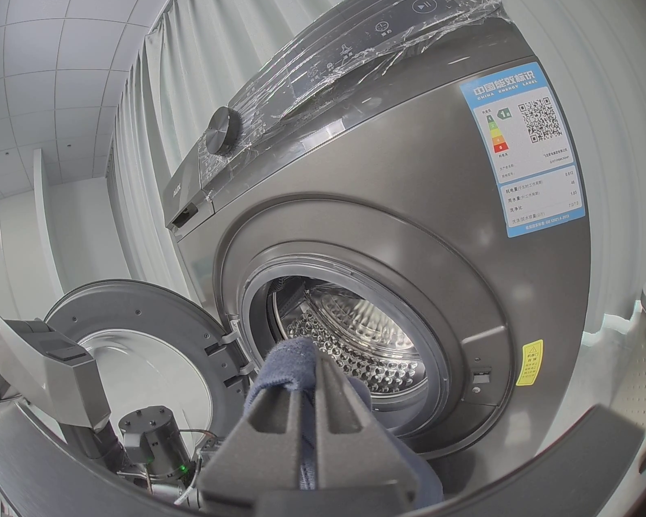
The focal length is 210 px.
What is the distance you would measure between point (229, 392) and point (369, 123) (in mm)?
470

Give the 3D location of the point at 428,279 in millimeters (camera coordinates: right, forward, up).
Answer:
(90, 173, -19)

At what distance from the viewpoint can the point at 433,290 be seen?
174 millimetres

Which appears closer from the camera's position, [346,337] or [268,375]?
[268,375]

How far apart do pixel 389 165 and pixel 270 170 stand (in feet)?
0.39

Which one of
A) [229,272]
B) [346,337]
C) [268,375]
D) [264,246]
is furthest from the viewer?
[346,337]

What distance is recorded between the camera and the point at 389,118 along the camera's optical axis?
13.4 cm

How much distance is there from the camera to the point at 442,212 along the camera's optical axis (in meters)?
0.14

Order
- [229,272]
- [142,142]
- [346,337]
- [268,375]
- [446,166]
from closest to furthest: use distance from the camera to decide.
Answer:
1. [268,375]
2. [446,166]
3. [229,272]
4. [346,337]
5. [142,142]

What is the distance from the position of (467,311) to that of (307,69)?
252 mm

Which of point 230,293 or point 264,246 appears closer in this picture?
point 264,246

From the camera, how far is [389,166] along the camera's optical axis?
0.489ft

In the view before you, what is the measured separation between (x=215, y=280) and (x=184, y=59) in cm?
147.3

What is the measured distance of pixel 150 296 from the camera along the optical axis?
0.959 feet

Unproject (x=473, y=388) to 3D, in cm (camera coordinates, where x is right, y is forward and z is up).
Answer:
(15.9, 17.7, -13.8)

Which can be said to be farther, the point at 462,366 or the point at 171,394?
the point at 171,394

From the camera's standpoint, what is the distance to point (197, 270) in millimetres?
376

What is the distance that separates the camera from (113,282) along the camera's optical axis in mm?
269

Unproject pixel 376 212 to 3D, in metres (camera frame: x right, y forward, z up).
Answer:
(0.045, 0.172, 0.038)

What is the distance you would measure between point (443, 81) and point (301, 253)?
0.21 meters

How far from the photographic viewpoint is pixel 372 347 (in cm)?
57.2

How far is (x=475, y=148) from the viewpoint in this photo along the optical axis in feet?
0.38

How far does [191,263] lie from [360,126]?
40.0cm
